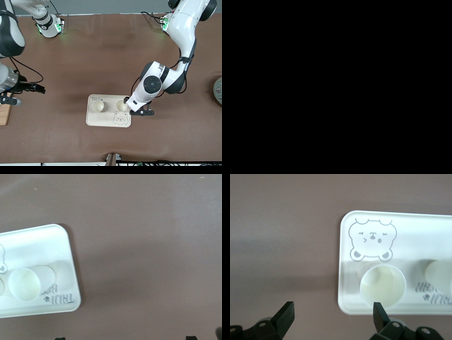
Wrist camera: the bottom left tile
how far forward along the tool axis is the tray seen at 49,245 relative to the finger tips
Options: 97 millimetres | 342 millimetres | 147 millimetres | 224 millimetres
342 millimetres
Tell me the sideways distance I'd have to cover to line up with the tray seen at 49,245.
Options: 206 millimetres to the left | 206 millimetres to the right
206 millimetres to the left
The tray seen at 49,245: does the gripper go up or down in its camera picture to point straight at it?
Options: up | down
up
